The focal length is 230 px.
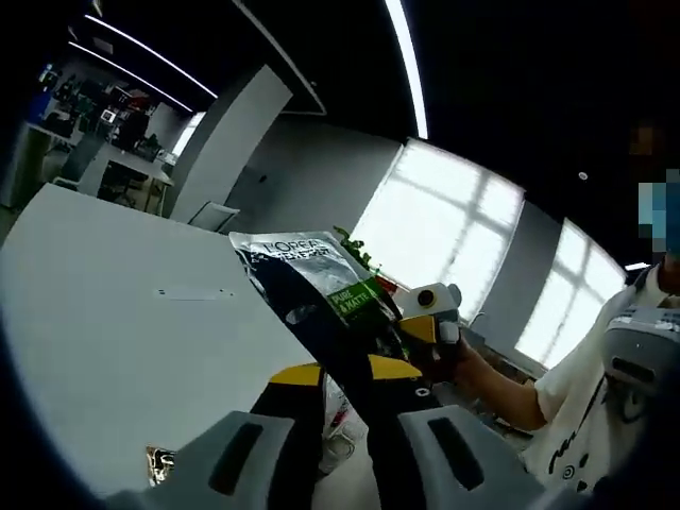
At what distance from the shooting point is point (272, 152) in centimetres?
322.8

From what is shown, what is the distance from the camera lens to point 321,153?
2.991 metres

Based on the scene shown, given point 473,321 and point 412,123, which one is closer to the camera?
point 473,321

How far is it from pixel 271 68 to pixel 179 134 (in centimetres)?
371.8

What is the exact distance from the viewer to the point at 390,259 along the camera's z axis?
8.423ft

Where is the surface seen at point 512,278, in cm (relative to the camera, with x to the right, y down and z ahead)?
(187.2, 27.2, 200.1)

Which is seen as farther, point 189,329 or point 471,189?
point 471,189

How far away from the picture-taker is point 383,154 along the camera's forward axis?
9.021 ft

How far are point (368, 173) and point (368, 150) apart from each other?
0.377 meters

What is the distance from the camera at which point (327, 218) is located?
110.93 inches

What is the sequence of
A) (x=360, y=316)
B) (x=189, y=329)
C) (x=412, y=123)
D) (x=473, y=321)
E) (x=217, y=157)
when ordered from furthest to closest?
(x=412, y=123), (x=217, y=157), (x=473, y=321), (x=189, y=329), (x=360, y=316)

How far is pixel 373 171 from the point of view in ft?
9.019

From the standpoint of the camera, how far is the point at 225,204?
3342 mm

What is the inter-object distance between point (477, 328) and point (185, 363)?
254.2cm

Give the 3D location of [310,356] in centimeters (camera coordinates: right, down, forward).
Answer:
(-8.8, 25.7, 52.3)

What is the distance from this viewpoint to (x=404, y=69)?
1383 millimetres

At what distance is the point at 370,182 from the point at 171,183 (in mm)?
2339
